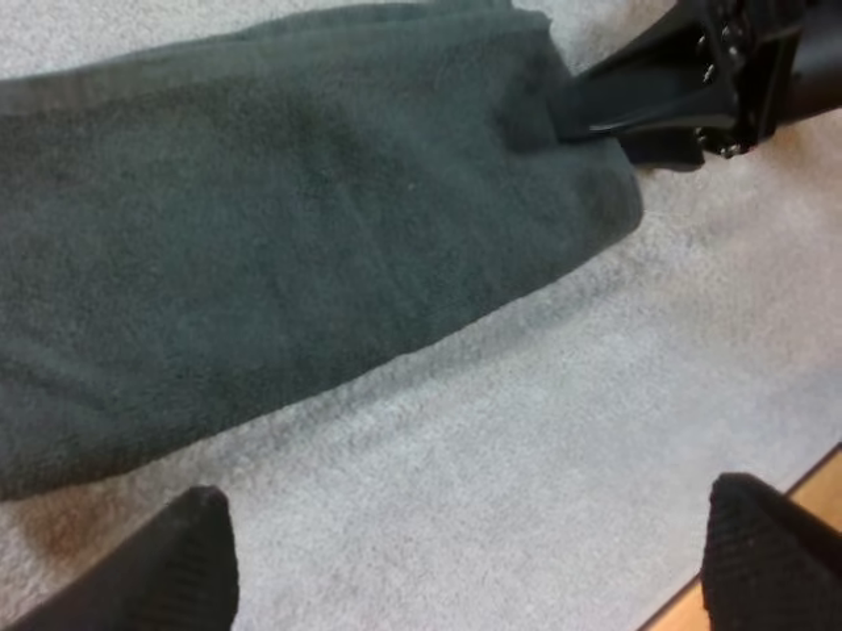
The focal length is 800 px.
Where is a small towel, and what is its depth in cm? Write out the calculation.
Position in the image: (258, 213)
Edge pixels: (249, 31), (328, 386)
Size in the image = √((328 − 249)² + (386 − 31)²) = 364 px
True size ≈ 14.9 cm
Distance from the camera = focal length × true size / size in the image = 800 × 14.9 / 364 = 32.7 cm
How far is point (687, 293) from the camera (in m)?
0.426
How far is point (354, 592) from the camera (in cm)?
30.8
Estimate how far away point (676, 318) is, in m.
0.419
